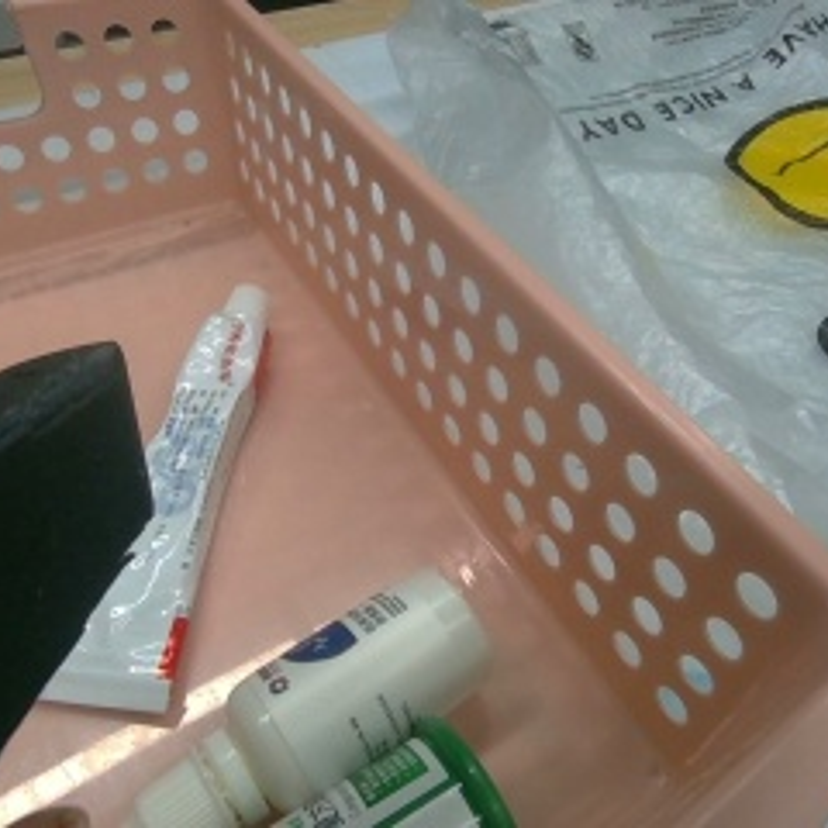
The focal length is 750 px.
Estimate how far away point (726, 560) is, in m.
0.132
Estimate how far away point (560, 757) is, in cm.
17.3
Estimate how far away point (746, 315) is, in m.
0.283
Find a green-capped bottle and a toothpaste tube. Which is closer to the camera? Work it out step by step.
Green-capped bottle: at (422, 784), depth ≈ 13.4 cm
Toothpaste tube: at (177, 501), depth ≈ 19.5 cm
Depths: 13.4 < 19.5
Closer to the camera: green-capped bottle
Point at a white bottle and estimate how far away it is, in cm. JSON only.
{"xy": [353, 681], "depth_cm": 15.1}
